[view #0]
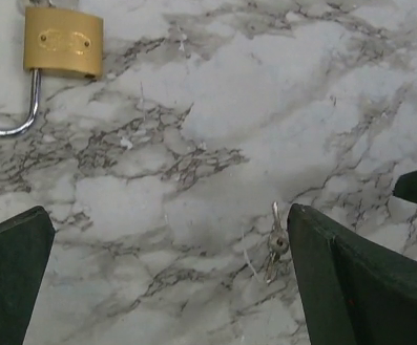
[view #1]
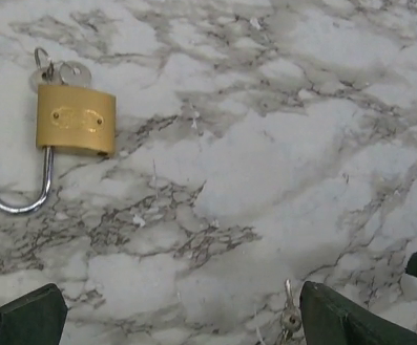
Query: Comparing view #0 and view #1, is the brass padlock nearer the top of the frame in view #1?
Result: no
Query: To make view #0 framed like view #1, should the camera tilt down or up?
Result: up
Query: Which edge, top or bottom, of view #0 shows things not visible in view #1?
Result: bottom
